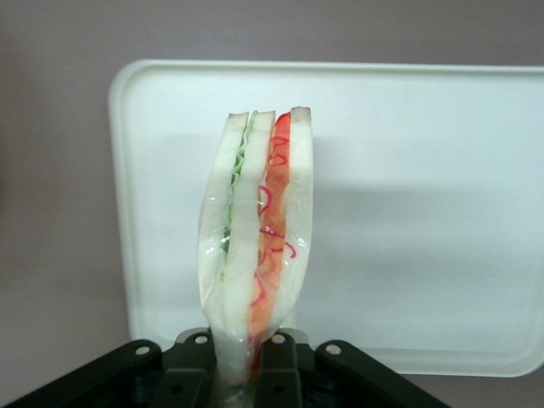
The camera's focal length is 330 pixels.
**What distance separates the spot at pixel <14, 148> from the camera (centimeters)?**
27.7 cm.

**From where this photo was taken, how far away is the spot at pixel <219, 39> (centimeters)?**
25.2 cm.

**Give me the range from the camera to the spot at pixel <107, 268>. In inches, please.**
11.8 in.

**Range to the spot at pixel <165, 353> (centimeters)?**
11.6 cm.

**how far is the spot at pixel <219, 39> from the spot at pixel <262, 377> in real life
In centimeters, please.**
24.2 cm.

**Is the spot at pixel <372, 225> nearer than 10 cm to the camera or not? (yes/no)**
No.

